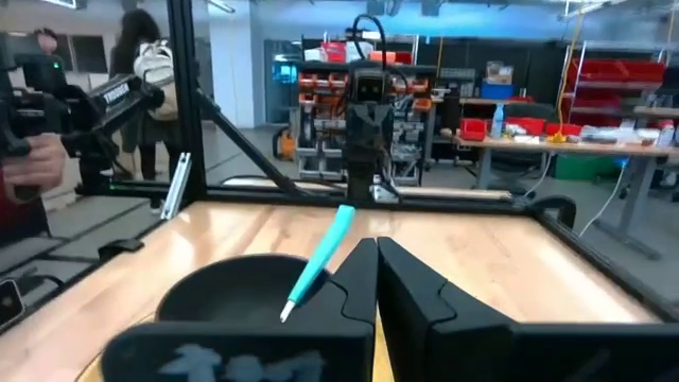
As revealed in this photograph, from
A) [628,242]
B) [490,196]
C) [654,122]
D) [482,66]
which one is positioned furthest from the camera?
[482,66]

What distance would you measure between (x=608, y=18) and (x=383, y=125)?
5.043 metres

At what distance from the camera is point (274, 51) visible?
4778mm

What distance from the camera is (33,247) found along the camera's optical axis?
221.5 cm

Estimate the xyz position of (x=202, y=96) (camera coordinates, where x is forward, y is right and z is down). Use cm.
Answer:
(68.4, -28.0, -19.4)

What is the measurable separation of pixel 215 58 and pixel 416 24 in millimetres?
2811

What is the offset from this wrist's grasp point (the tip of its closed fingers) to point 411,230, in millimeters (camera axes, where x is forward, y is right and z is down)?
(520, 116, 51)

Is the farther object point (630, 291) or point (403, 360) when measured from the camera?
point (630, 291)

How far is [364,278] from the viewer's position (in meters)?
0.075

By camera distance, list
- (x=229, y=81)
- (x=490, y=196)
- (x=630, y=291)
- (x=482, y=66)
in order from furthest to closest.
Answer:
1. (x=229, y=81)
2. (x=482, y=66)
3. (x=490, y=196)
4. (x=630, y=291)

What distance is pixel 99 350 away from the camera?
0.334 meters

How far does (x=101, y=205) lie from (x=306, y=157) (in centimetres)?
195.6

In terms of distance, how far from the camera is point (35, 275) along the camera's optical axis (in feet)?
1.304

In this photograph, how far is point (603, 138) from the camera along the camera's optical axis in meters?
2.333

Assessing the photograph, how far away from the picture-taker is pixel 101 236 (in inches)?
95.68

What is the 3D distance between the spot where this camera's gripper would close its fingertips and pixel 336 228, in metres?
0.234

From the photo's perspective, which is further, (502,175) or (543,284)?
(502,175)

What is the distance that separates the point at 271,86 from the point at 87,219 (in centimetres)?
299.4

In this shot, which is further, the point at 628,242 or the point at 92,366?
the point at 628,242

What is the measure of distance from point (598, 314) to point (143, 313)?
539mm

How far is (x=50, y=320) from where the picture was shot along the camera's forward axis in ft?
1.213

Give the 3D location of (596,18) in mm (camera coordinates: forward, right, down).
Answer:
(4011, 3013, -2061)

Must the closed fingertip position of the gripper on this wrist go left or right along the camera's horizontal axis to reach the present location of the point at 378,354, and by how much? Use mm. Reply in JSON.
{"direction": "right", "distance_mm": 24}

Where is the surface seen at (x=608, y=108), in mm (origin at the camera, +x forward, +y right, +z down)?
(3331, 2617, -827)

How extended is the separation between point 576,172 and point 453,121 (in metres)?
1.857

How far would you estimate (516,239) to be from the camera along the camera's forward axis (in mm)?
607

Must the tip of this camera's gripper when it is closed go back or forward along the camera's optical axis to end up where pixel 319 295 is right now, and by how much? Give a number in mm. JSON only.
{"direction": "back", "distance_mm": 42}
